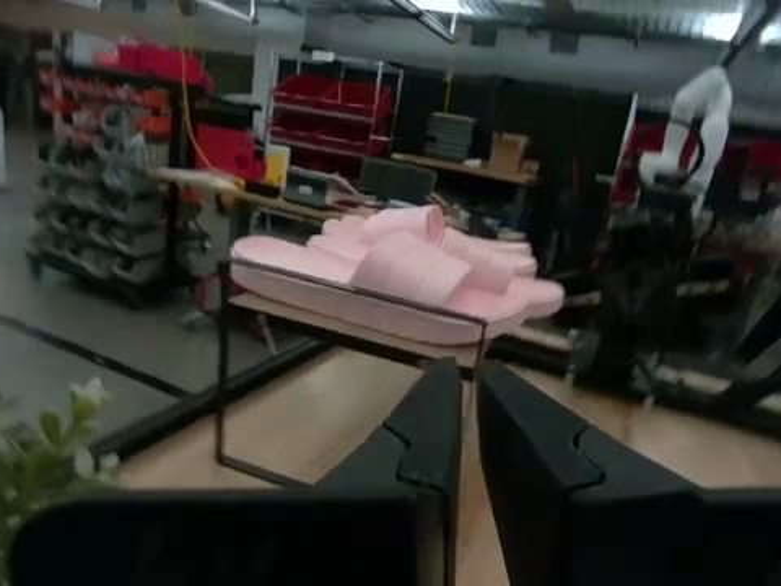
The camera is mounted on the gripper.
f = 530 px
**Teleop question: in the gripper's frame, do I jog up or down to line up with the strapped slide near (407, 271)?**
down

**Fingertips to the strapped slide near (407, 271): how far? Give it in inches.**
11.3

